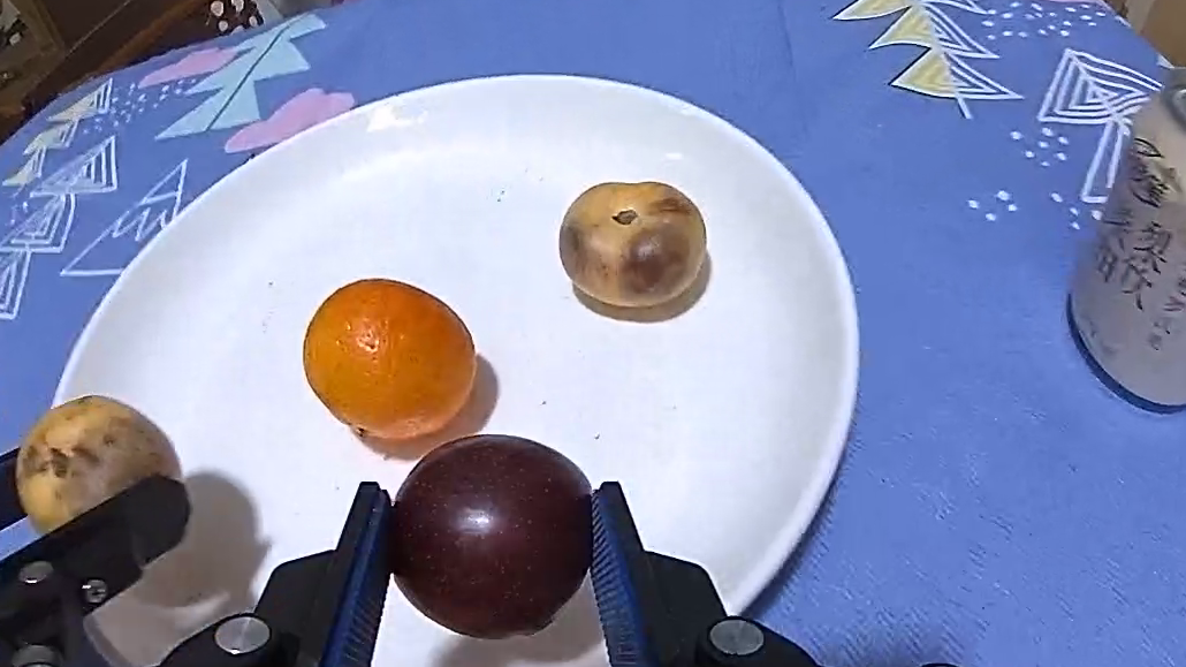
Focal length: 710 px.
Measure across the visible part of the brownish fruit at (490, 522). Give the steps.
Physical span ≈ 3.5 cm
Opposite edges: (490, 434), (490, 638)
Apparent span = 638 - 434 = 204 px
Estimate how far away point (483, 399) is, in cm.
21.3
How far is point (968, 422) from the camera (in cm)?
17.2
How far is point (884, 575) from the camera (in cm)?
15.2
